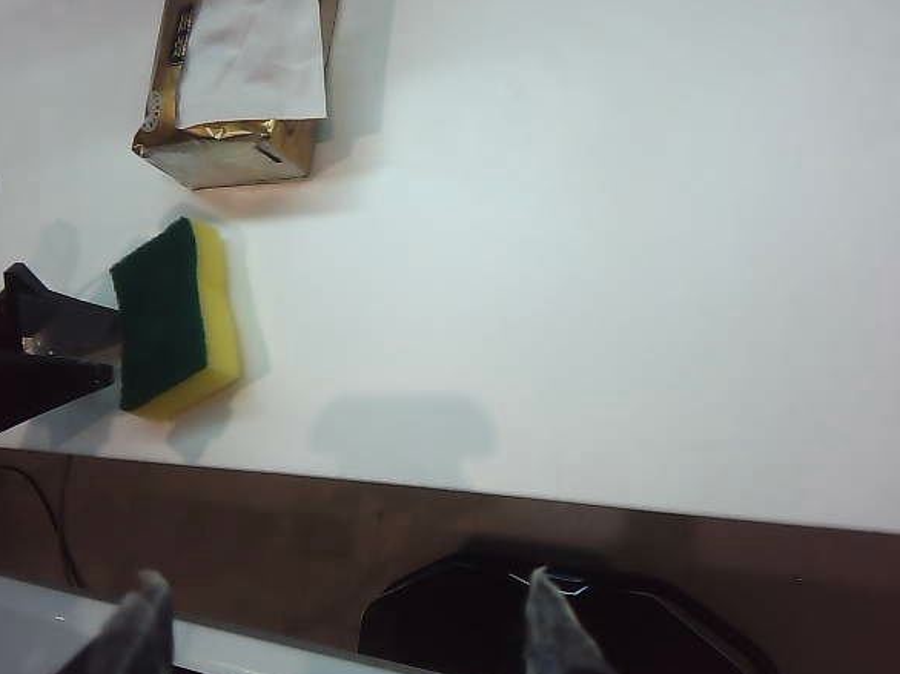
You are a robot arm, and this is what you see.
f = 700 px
Looking at this photo's reflection in a mirror, which side of the picture is the cardboard box at pixel (x=246, y=151) on, left or right?
(a) left
(b) right
(b) right

If you were aiming the camera, would you swing it right or left to put the sponge dead centre?
(a) left
(b) right
(a) left

